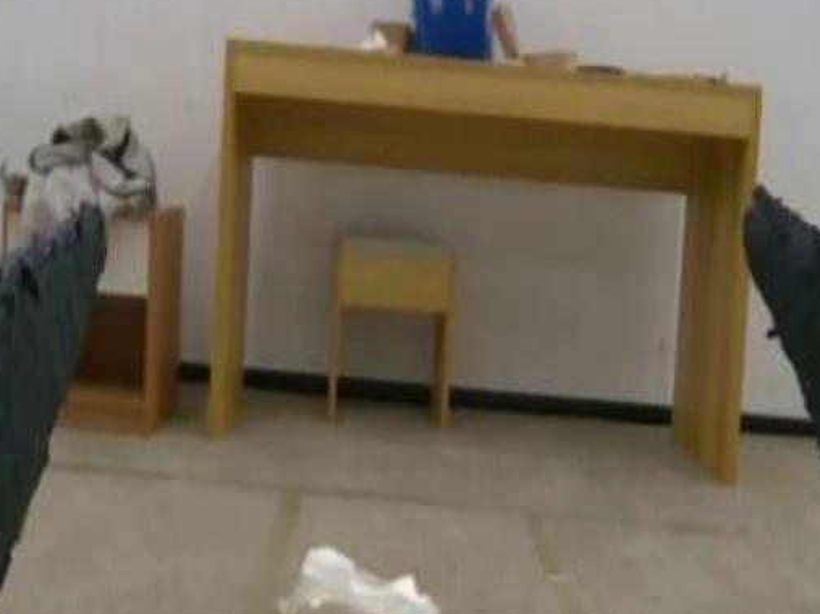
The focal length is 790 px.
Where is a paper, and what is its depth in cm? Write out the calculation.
Position in the image: (358, 590)
Endpoints: (294, 584), (424, 592)
Size in the image = √((424 - 294)² + (592 - 584)²) = 130 px
Real size ≈ 21.3 cm
Depth = focal length · real size / size in the image = 790 · 21.3 / 130 = 129.4 cm
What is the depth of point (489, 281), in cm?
250.4
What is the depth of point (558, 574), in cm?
150.6
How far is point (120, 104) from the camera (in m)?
2.523
